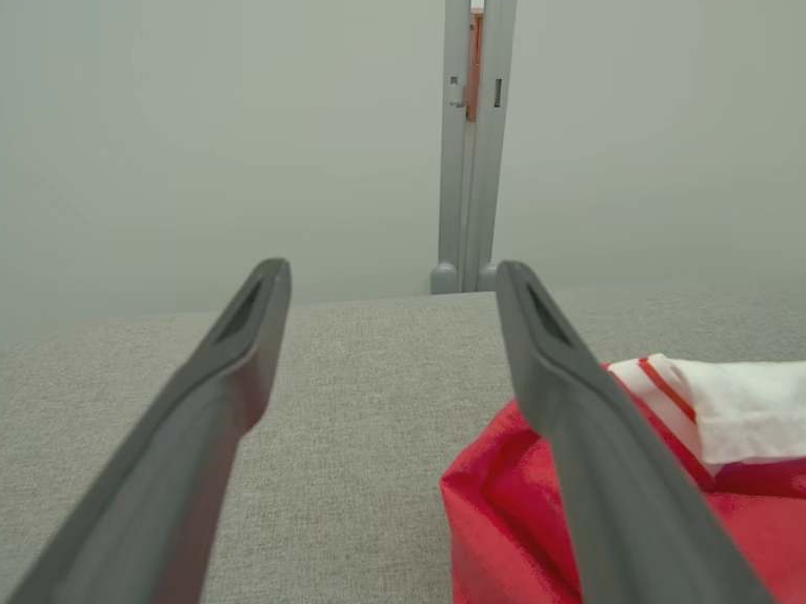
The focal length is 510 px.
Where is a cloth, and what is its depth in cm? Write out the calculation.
Location: (744, 411)
Opposite edges: (754, 462), (759, 363)
Apparent size = sqrt((759 - 754)^2 + (462 - 363)^2) = 99 px
Real size ≈ 3.7 cm
Distance = focal length * real size / apparent size = 510 * 3.7 / 99 = 19.1 cm
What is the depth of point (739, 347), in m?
0.345
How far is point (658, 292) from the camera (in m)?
0.436
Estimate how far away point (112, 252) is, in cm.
68.3
